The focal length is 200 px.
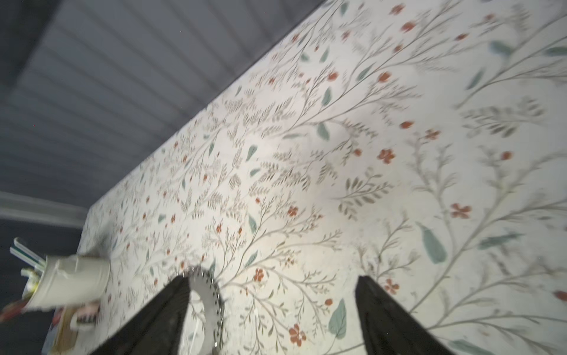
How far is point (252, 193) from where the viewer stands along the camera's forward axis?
1.036 feet

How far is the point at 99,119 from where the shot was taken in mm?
495

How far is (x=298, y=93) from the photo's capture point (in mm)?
333

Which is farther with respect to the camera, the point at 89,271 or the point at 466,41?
the point at 89,271

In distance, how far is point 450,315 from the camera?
158 mm

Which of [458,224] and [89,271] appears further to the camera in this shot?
[89,271]

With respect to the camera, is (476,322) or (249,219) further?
(249,219)

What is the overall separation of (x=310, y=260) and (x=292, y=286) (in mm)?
36

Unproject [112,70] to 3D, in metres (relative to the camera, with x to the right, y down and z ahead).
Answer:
(-0.337, -0.201, 0.419)

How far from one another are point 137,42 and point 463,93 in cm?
52.4

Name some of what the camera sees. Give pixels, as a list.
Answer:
- keyring (208, 295)

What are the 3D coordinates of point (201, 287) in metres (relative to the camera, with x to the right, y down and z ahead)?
(-0.109, 0.165, 0.304)

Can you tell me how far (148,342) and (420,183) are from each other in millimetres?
233

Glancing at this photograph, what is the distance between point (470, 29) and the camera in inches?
8.58

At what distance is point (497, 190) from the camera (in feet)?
0.544

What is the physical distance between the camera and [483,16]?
215 mm

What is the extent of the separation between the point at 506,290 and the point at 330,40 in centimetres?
35.0

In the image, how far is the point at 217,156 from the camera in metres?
0.399
